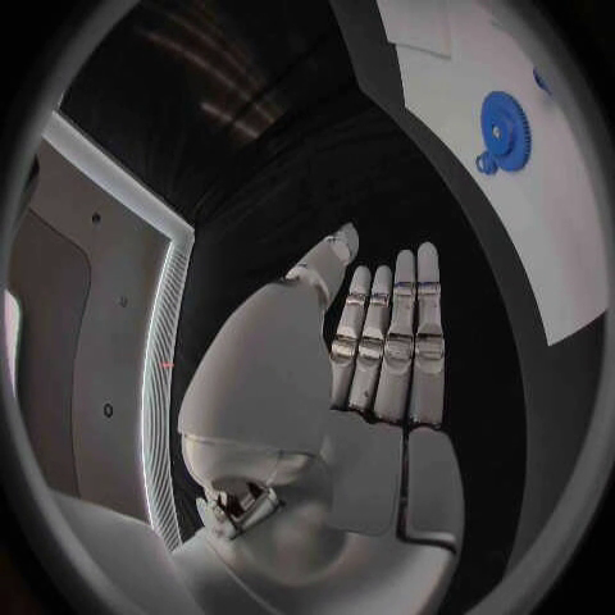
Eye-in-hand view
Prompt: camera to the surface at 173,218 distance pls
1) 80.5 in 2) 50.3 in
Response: 2

